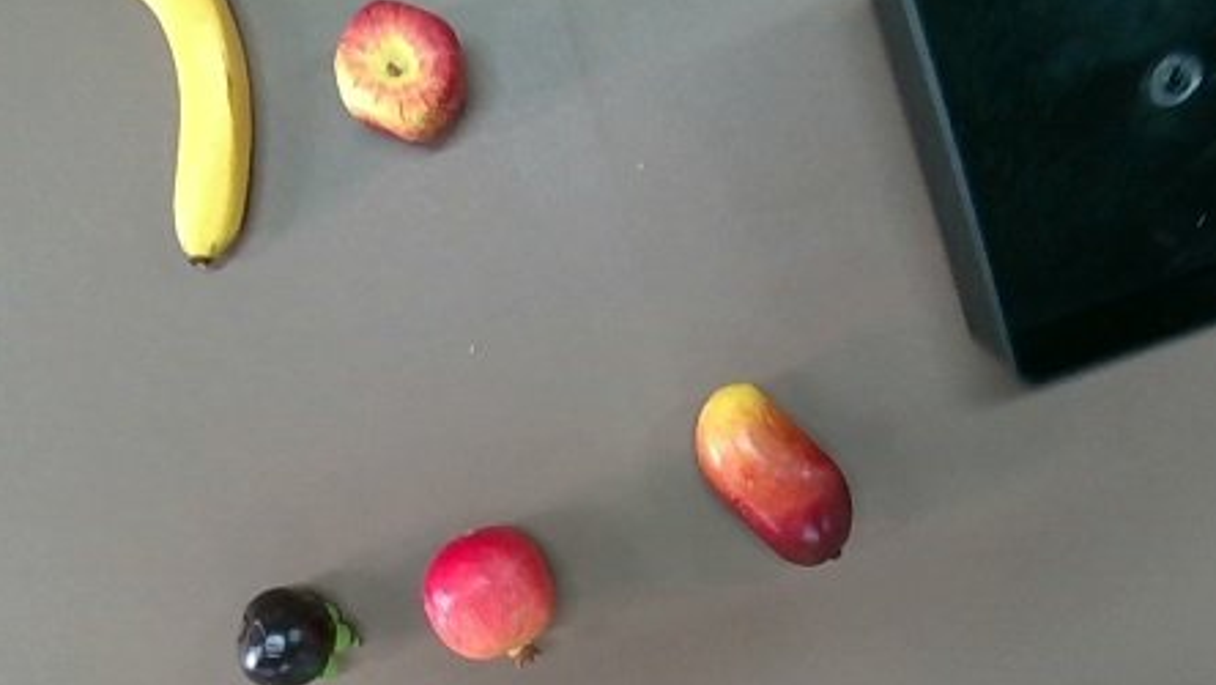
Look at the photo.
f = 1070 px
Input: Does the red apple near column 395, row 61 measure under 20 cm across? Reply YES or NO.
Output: YES
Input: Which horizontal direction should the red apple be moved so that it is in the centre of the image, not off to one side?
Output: right
